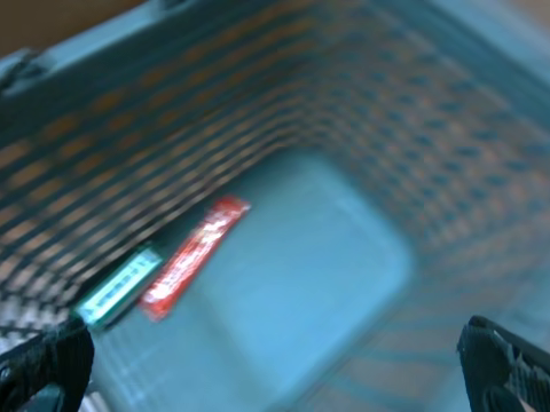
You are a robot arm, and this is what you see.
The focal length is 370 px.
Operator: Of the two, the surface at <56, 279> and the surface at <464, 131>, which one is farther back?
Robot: The surface at <56, 279>.
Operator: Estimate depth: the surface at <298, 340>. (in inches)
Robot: 15.7 in.
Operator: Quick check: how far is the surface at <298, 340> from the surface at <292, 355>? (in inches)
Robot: 0.6 in.
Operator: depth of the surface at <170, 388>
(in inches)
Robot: 14.8 in.
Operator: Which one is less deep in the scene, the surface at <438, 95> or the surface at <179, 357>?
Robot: The surface at <438, 95>.
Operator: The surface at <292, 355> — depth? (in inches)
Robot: 15.4 in.
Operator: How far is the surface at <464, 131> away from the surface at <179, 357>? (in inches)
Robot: 13.5 in.
